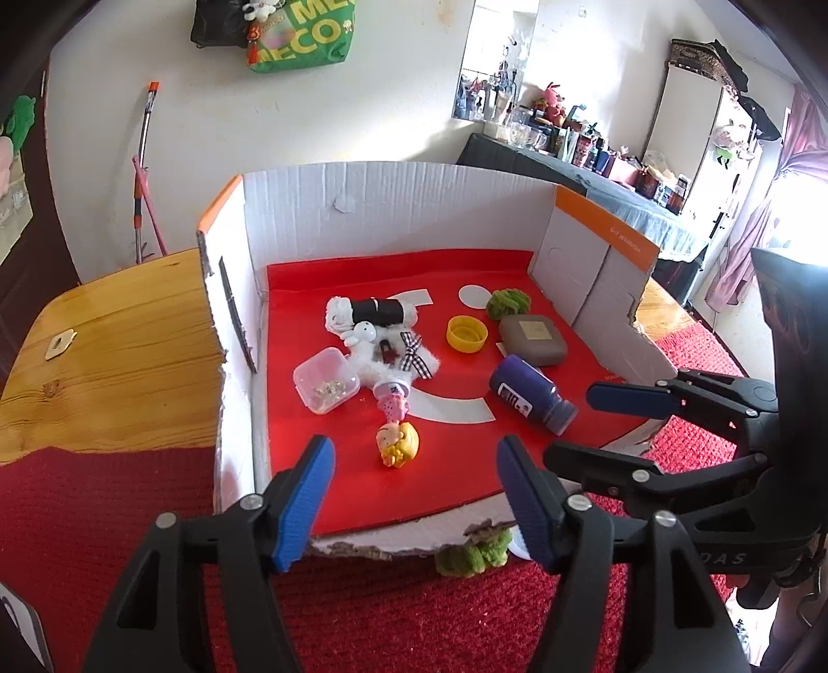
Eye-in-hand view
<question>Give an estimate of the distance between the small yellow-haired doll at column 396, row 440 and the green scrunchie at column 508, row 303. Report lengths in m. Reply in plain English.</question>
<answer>The straight-line distance between the small yellow-haired doll at column 396, row 440 and the green scrunchie at column 508, row 303 is 0.151m.</answer>
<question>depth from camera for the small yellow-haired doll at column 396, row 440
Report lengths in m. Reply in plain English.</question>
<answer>Relative to the camera, the small yellow-haired doll at column 396, row 440 sits at a depth of 0.151m.</answer>
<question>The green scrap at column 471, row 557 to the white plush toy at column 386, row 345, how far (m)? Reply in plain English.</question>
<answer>The segment joining the green scrap at column 471, row 557 and the white plush toy at column 386, row 345 has a length of 0.141m.</answer>
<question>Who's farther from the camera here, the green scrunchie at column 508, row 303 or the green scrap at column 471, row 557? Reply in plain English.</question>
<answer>Comparing the green scrap at column 471, row 557 and the green scrunchie at column 508, row 303, the more distant object is the green scrunchie.</answer>
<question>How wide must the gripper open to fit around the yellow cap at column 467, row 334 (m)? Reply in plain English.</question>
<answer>A grasp on the yellow cap at column 467, row 334 requires a jaw opening of about 0.032m.</answer>
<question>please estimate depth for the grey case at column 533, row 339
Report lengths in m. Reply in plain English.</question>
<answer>The camera is separated from the grey case at column 533, row 339 by 0.223m.</answer>
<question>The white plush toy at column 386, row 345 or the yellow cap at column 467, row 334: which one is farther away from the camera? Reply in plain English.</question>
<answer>Seen from the camera, of the white plush toy at column 386, row 345 and the yellow cap at column 467, row 334 the further one is the yellow cap.</answer>
